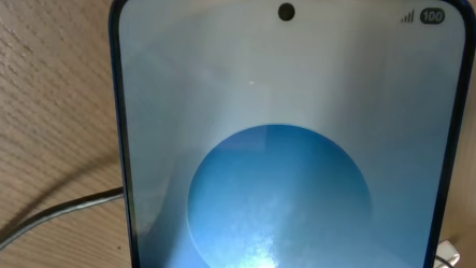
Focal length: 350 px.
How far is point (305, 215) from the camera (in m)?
0.079
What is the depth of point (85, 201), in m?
0.168
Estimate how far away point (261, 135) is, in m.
0.073
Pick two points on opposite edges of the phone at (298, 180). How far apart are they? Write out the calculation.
True size ≈ 7.1 cm
Opposite edges: (124, 180), (448, 180)
Apparent size = 448 - 124 = 324 px
